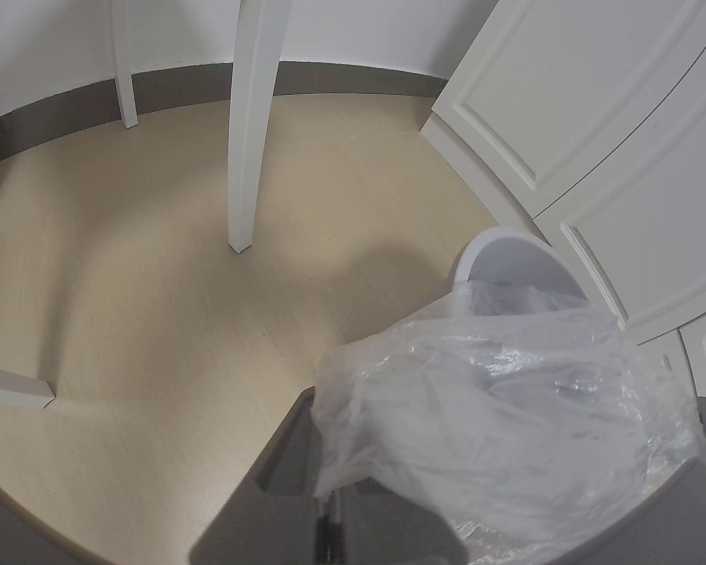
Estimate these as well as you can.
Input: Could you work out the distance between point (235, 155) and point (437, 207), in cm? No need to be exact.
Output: About 48 centimeters
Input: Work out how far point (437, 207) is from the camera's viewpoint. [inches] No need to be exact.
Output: About 23 inches
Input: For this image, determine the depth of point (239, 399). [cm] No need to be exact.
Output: About 29 centimeters
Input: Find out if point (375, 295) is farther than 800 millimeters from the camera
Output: No
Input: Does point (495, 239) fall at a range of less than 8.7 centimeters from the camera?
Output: No
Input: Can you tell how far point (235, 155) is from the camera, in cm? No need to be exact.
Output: About 22 centimeters
